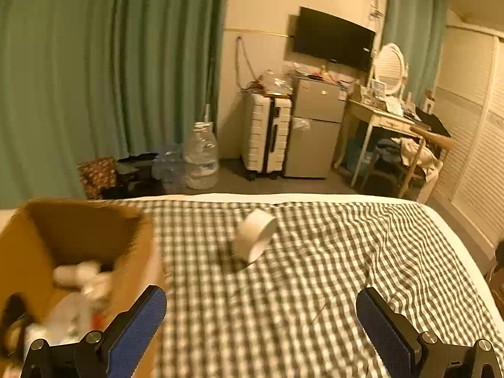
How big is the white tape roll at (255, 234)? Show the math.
Real size ~ 8.5 cm
Edge pixels: (239, 259), (266, 212)
Size in the image = sqrt((266 - 239)**2 + (259 - 212)**2) = 54 px
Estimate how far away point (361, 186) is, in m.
1.83
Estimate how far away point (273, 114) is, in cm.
143.6
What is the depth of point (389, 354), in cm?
6.9
